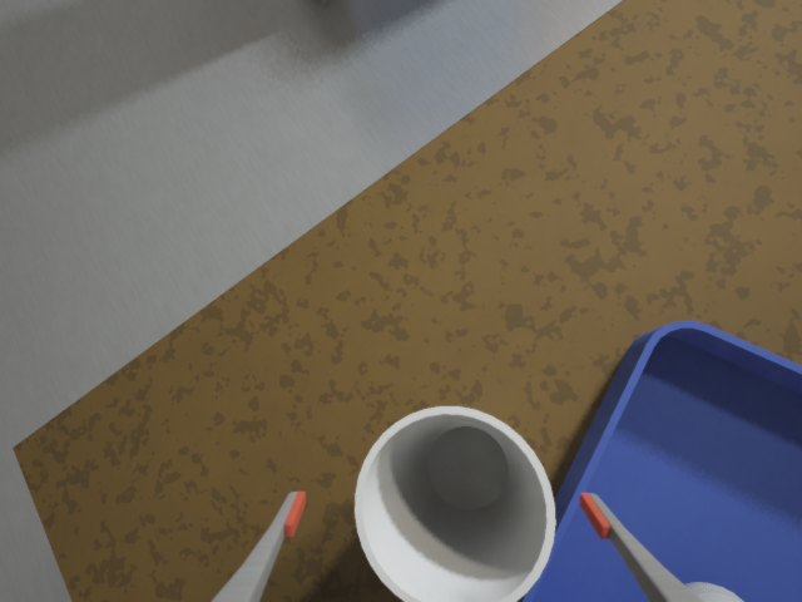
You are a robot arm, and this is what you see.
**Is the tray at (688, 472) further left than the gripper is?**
no

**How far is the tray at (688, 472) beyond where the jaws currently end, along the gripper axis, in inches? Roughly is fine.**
5 inches

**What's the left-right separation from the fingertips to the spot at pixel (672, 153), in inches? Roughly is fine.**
right: 6 inches

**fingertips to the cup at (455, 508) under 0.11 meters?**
no

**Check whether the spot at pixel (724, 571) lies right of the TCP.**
yes

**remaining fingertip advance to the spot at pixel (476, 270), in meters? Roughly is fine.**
0.18 meters

